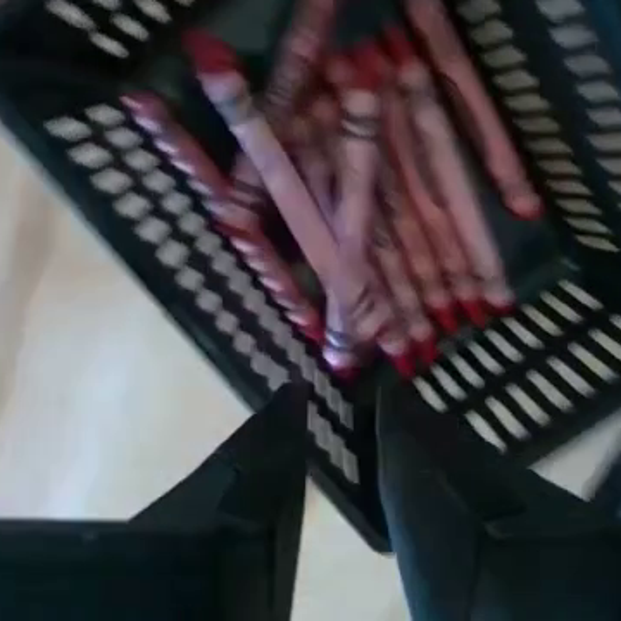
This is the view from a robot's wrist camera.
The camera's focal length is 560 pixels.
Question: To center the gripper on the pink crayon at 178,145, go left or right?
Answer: Left.

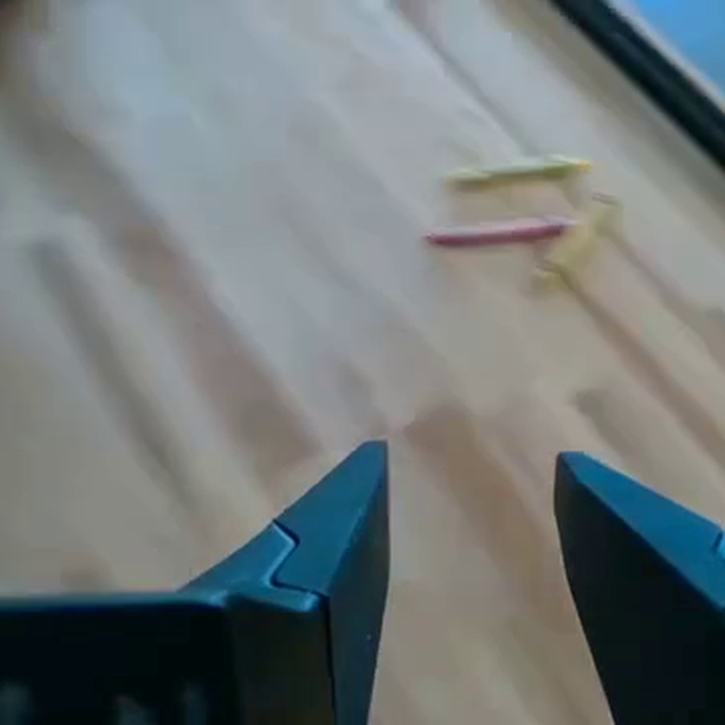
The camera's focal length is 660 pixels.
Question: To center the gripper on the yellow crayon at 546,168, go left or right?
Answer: Right.

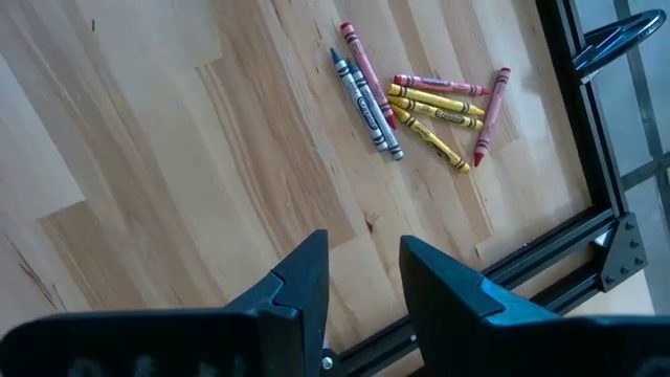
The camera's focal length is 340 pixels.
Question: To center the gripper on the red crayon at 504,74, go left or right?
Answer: Right.

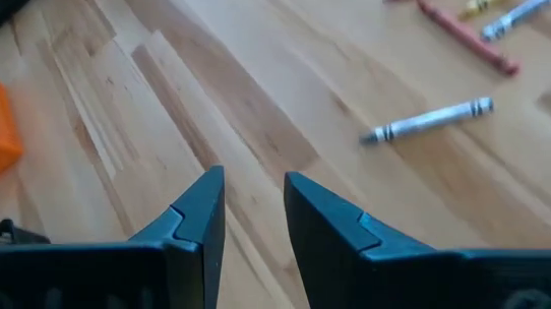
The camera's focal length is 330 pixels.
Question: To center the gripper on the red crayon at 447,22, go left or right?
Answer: Right.

